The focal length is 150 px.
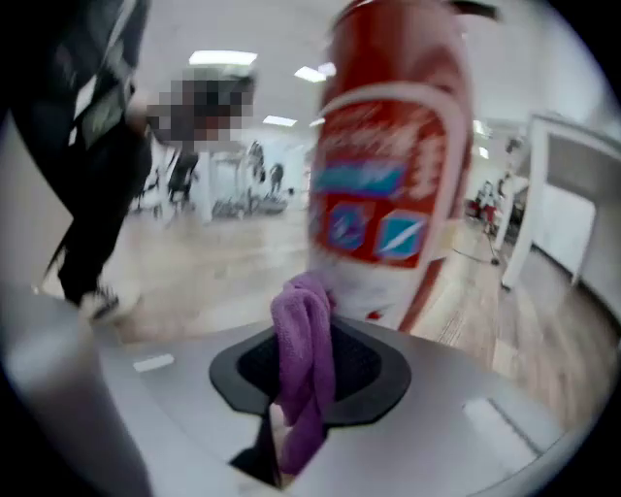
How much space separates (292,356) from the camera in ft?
0.238

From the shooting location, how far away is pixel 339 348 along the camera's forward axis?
0.271ft

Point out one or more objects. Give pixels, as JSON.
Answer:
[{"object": "labelled cylinder", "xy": [388, 164]}, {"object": "cloth", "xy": [303, 359]}]

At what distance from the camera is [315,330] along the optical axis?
0.083 m

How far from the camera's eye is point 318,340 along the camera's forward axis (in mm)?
82

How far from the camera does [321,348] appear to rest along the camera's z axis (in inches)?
3.18

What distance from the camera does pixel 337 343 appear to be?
0.085m
